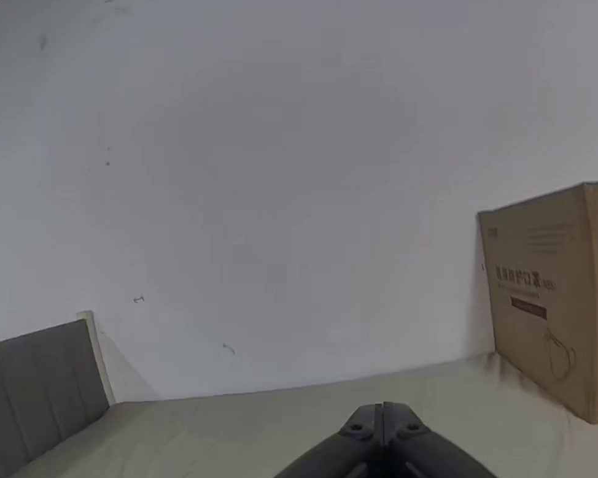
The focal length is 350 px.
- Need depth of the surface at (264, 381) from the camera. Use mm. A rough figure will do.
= 1163
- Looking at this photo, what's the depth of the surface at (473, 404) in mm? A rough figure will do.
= 713
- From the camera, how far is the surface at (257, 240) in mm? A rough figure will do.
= 1187
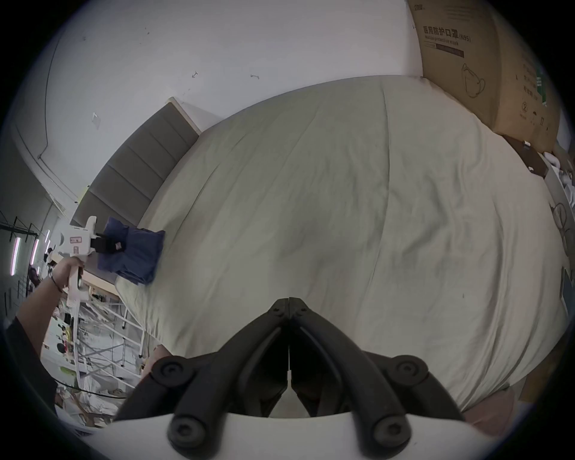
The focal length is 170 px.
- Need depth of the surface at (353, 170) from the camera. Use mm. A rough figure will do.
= 280
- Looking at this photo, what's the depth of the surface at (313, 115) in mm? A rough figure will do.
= 454
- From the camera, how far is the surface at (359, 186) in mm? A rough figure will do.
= 259
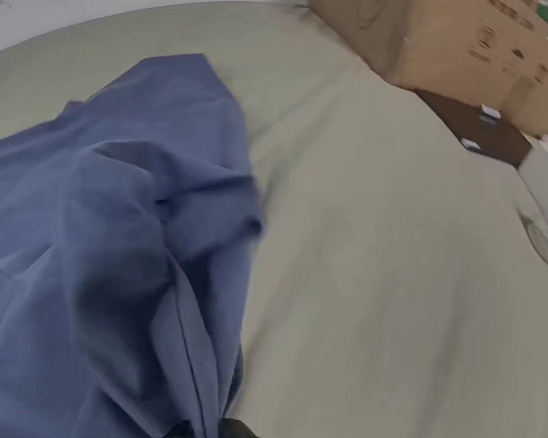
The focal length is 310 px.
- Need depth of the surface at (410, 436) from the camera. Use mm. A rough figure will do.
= 149
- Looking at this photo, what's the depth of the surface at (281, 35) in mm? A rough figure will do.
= 557
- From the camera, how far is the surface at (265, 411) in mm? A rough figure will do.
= 149
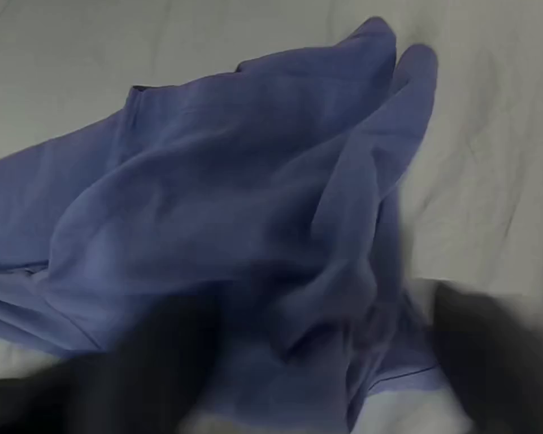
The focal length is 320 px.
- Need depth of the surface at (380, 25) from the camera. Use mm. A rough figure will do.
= 169
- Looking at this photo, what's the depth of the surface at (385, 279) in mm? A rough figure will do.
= 161
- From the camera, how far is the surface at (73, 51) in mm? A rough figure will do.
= 260
